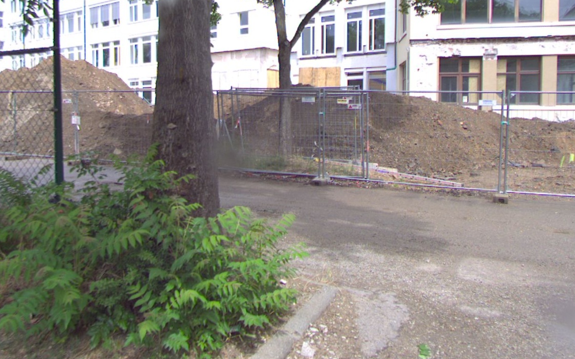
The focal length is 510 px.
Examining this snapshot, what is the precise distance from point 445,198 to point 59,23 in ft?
25.9

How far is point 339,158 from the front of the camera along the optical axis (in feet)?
41.4

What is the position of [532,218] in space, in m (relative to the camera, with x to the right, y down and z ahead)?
(3.77, 0.56, 8.46)

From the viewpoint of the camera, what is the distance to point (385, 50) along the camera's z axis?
34637 mm

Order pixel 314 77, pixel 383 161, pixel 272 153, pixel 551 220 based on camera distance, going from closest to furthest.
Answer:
pixel 551 220 < pixel 272 153 < pixel 383 161 < pixel 314 77

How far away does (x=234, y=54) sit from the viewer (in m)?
37.4

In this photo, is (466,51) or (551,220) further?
(466,51)

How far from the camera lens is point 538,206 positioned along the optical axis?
9.57 m

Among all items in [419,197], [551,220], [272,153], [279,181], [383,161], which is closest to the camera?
[551,220]

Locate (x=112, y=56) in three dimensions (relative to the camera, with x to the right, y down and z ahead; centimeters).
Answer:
(-1840, -1241, 5081)

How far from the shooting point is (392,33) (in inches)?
1336

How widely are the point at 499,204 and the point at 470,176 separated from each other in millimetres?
4134

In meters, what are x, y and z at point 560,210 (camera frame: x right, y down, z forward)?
(4.57, 0.46, 9.23)

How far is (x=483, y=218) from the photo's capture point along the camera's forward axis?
831 cm

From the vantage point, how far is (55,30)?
3701mm

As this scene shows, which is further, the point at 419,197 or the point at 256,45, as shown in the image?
the point at 256,45

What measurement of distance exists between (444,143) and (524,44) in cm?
1564

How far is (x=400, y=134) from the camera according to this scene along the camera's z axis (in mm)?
15490

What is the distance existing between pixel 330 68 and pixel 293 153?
82.2ft

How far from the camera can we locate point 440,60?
3385 cm

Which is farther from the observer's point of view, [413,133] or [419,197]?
[413,133]

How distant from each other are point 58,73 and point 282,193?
647 cm

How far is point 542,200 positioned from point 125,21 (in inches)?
1835
